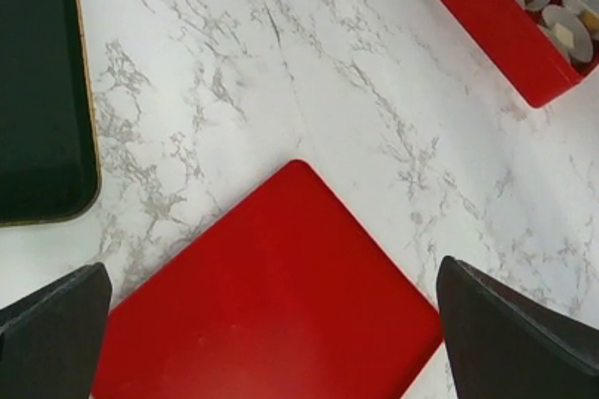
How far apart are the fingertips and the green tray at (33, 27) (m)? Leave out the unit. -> 0.393
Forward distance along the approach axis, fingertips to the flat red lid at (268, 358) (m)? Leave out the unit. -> 0.107
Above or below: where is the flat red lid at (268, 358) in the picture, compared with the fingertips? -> below
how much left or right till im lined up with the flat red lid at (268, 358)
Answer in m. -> 0.004 to the left
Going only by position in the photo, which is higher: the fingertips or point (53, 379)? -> the fingertips
